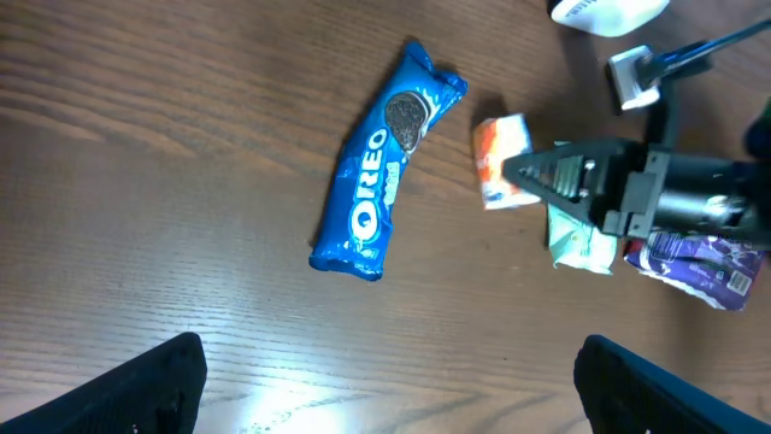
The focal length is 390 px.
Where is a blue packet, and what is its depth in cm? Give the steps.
Position in the image: (424, 91)
Edge pixels: (335, 271), (431, 61)
Size in pixels = sqrt((431 - 335)^2 + (271 - 61)^2) = 231 px
Physical size ≈ 18.6 cm
Depth = focal length * physical size / size in pixels = 390 * 18.6 / 231 = 31.4 cm
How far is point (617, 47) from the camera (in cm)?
38.7
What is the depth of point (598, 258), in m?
0.369
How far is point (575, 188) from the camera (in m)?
0.292
